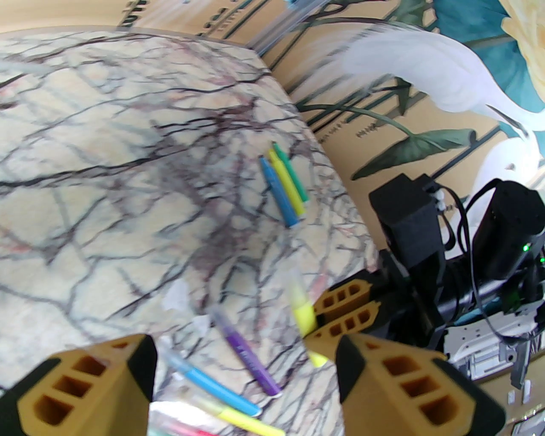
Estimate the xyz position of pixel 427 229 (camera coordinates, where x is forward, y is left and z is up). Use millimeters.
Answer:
(141, -106, -12)

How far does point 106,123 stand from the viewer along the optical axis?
26.7 cm

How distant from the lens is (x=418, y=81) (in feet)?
1.69

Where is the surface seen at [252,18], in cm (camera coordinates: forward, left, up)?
(55.6, -1.2, 44.8)

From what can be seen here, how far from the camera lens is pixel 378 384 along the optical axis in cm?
5.7

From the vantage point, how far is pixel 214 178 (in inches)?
13.83

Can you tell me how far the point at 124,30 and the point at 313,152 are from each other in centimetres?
45.4

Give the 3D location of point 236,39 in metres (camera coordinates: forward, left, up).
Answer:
(0.618, 0.028, 0.424)

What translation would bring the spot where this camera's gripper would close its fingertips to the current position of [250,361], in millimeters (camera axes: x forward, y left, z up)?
(169, -8, -110)

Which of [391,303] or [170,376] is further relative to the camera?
[170,376]

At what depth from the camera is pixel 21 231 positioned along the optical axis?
168 mm

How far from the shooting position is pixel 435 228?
14.1 cm

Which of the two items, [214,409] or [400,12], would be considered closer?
[214,409]

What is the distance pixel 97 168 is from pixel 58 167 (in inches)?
1.61

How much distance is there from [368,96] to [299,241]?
0.42 meters

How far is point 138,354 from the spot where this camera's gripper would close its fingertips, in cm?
3.3

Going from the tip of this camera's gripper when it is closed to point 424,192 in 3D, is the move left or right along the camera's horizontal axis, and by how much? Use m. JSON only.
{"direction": "right", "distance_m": 0.108}

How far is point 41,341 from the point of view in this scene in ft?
0.48

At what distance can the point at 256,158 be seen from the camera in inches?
17.08

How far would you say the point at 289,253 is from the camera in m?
0.39

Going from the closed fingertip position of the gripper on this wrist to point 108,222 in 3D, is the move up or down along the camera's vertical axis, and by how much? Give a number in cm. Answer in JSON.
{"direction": "up", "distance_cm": 3.4}

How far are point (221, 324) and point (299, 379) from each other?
0.14 m

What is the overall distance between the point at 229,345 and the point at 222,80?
419 millimetres

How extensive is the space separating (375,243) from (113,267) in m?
0.67

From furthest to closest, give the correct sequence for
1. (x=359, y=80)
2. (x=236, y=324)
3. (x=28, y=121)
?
(x=359, y=80)
(x=236, y=324)
(x=28, y=121)

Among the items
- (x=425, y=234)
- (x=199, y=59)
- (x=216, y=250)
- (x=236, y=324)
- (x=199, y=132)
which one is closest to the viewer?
(x=425, y=234)

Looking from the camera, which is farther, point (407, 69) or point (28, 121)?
point (407, 69)
